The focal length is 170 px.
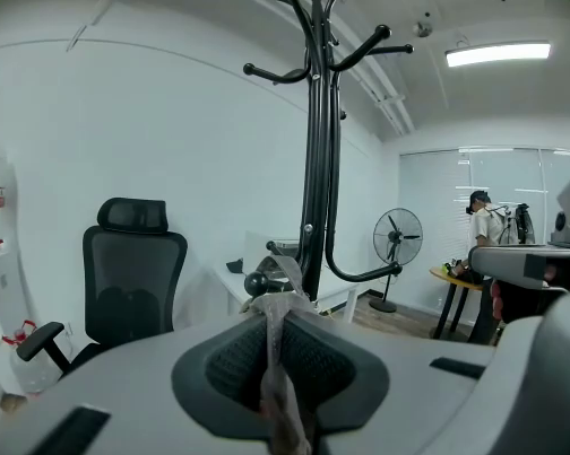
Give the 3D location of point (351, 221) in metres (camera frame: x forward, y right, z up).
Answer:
(2.105, 0.836, 0.072)

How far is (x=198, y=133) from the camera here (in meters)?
0.94

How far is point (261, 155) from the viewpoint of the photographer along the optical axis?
124.5 cm

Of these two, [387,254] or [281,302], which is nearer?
[281,302]

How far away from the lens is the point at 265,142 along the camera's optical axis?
1.25 m

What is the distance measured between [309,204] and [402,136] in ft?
10.93

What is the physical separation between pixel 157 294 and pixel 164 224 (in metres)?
0.34

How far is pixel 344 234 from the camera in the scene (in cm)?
202.5

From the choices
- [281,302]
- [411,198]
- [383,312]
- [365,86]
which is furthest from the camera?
[411,198]

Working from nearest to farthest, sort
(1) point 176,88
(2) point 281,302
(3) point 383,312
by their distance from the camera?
1. (2) point 281,302
2. (1) point 176,88
3. (3) point 383,312

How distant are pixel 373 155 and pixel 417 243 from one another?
1482 millimetres

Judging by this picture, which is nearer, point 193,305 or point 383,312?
point 193,305

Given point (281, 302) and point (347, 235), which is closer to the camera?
point (281, 302)

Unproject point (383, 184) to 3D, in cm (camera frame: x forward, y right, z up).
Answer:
(268.8, 169.2, 73.1)

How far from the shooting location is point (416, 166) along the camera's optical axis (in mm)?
2298

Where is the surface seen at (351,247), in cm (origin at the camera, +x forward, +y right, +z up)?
(215.9, 86.1, -26.4)

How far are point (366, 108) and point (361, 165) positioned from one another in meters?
1.11

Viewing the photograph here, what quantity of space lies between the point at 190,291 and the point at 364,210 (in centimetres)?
228.6

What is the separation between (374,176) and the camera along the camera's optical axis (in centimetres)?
248.8

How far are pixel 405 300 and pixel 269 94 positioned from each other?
10.471ft

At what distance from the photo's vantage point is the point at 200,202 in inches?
39.42

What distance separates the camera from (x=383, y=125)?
104.42 inches

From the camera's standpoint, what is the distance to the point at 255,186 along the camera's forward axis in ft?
4.05
